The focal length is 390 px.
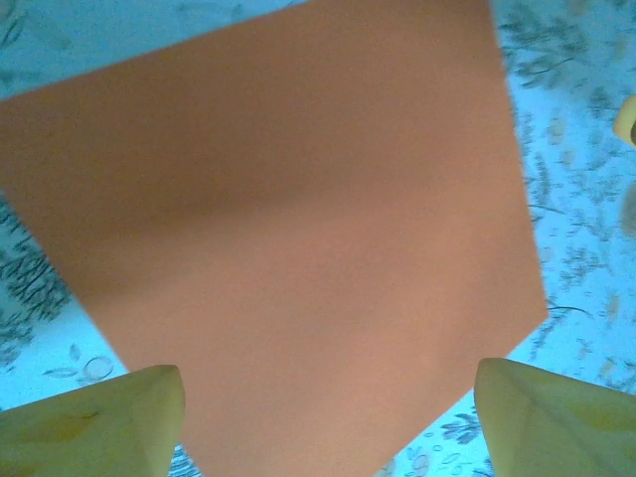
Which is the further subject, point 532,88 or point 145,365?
point 532,88

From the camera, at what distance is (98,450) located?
0.062 m

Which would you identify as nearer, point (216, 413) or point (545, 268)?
point (216, 413)

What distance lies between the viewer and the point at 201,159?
0.123 m

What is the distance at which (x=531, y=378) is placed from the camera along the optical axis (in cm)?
7.9

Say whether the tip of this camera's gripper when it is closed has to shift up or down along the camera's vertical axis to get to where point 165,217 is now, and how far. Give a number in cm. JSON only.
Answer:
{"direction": "up", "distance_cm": 4.1}

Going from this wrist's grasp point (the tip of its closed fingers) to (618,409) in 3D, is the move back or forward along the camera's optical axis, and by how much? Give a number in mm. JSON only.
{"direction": "back", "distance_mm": 25}

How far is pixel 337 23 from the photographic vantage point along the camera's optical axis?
0.447 feet

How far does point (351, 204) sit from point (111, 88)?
88 mm

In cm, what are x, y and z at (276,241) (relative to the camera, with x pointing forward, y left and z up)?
(13.9, 1.6, -0.1)

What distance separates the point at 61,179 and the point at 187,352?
0.066 m

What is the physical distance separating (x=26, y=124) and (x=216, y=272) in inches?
2.61

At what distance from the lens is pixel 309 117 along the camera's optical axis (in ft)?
0.451

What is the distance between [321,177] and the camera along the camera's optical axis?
0.144m

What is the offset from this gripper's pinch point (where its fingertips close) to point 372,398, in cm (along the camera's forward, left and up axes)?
(8.0, -2.1, -3.7)

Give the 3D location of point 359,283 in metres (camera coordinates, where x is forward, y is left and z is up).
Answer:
(0.160, -0.016, -0.018)

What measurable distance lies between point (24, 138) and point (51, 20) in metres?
0.031

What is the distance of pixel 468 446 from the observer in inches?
8.39

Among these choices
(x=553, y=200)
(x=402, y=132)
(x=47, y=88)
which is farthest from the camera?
(x=553, y=200)

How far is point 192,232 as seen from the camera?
12.5 centimetres

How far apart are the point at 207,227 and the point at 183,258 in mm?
13

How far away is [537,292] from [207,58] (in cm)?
20.6

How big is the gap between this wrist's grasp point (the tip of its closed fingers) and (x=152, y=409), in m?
0.039

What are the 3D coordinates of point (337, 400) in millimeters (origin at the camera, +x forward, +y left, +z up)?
(164, -7, -69)

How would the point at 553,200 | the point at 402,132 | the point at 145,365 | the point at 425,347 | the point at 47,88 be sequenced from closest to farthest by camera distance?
the point at 47,88 < the point at 145,365 < the point at 402,132 < the point at 425,347 < the point at 553,200

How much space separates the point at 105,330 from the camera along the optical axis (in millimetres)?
118
